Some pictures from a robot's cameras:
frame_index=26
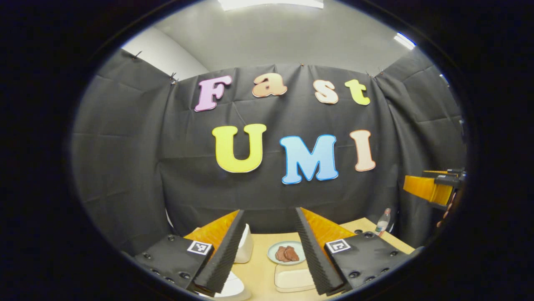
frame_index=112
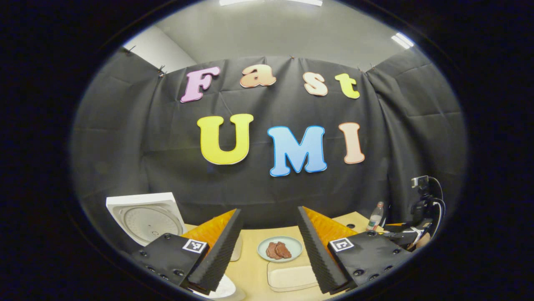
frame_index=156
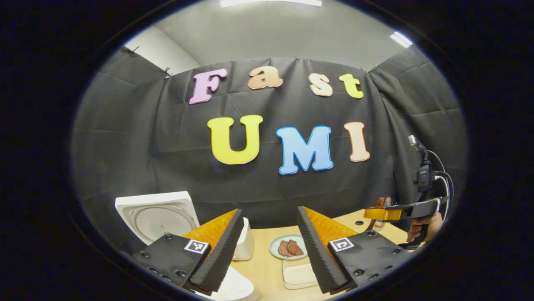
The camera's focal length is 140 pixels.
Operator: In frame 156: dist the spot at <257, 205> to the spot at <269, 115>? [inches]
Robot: Just about 26.4 inches.
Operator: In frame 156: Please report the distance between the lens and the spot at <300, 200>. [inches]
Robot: 31.5 inches, roughly.
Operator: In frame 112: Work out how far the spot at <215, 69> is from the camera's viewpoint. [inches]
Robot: Somewhere near 32.8 inches.
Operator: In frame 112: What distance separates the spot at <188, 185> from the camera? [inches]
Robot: About 29.8 inches from the camera.
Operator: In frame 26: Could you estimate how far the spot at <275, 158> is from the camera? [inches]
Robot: 32.9 inches from the camera.
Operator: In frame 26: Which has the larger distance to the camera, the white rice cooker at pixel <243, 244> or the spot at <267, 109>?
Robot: The spot at <267, 109> is farther.
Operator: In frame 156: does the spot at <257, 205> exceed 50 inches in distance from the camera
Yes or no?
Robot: No
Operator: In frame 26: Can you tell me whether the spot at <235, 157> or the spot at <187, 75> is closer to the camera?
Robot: The spot at <235, 157> is closer.
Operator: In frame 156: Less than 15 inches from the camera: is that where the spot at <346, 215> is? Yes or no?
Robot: No
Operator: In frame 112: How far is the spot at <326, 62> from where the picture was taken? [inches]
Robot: Close to 33.6 inches.
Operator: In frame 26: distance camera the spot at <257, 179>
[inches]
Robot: 32.6 inches from the camera.
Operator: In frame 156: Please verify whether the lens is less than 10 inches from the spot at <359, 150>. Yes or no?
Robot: No
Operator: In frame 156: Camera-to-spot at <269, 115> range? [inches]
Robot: The spot at <269, 115> sits about 33.6 inches away.
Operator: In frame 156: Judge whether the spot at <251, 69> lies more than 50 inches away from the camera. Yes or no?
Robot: No
